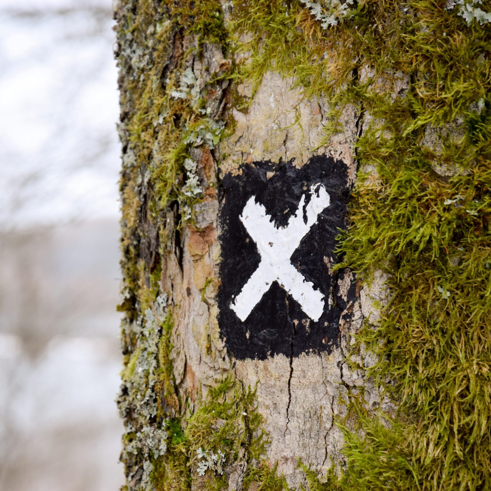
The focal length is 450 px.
Operator: How wide must the gripper open to fit around the black painted square?
Robot: Roughly 9.1 centimeters.
Operator: What would a ruler say the white painted x is, lengthwise?
Robot: Around 10.2 centimeters, longest side.
Operator: Estimate the physical length of the black painted square from the picture.
Robot: Approximately 13.0 centimeters.
Operator: camera to the black painted square distance pls
Robot: I'd say 29.6 centimeters.
